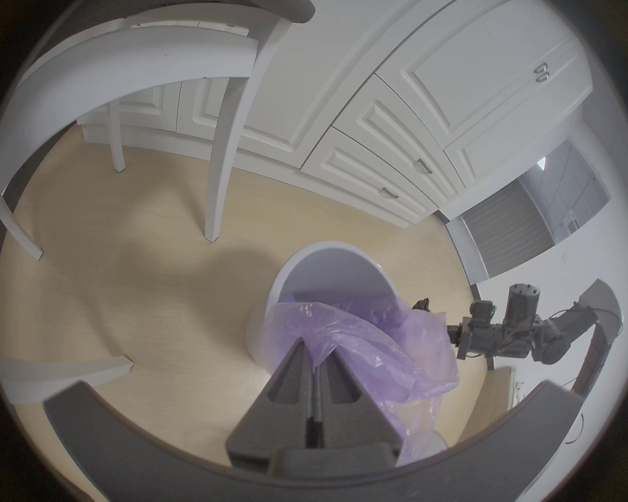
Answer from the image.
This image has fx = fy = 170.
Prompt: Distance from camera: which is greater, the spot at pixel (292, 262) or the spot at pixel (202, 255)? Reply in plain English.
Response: Of the spot at pixel (292, 262) and the spot at pixel (202, 255), the one farther from the camera is the spot at pixel (202, 255).

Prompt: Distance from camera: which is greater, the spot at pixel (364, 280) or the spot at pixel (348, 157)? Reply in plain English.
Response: Of the spot at pixel (364, 280) and the spot at pixel (348, 157), the one farther from the camera is the spot at pixel (348, 157).

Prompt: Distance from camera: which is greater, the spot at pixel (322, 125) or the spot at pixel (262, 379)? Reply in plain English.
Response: Of the spot at pixel (322, 125) and the spot at pixel (262, 379), the one farther from the camera is the spot at pixel (322, 125).

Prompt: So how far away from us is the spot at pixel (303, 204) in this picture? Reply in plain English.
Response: The range from the camera to the spot at pixel (303, 204) is 60 cm.

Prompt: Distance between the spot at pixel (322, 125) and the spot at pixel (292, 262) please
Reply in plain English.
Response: distance from the spot at pixel (322, 125) to the spot at pixel (292, 262) is roughly 43 cm

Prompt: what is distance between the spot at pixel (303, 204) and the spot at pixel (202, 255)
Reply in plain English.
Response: The straight-line distance between the spot at pixel (303, 204) and the spot at pixel (202, 255) is 38 cm.

